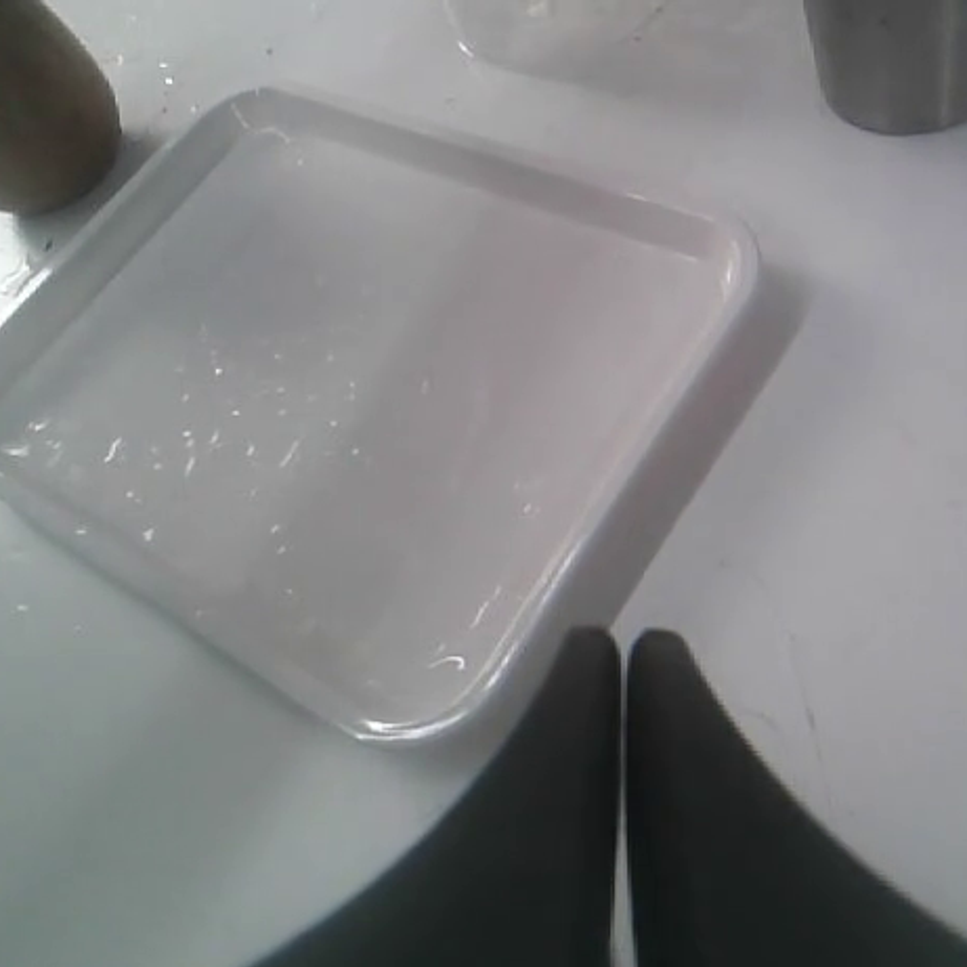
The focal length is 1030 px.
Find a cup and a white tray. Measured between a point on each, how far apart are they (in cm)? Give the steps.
Cup: at (907, 63), depth ~ 30.0 cm
White tray: at (374, 393), depth ~ 32.2 cm
Offset in the image plane ~ 18.4 cm
Depth offset = 32.2 - 30.0 = 2.2 cm
Distance = sqrt(offset in the image plane**2 + depth offset**2) = sqrt(18.4**2 + 2.2**2) = 18.5 cm
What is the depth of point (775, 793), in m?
0.084
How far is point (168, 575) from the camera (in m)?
0.304
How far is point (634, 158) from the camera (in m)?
0.350
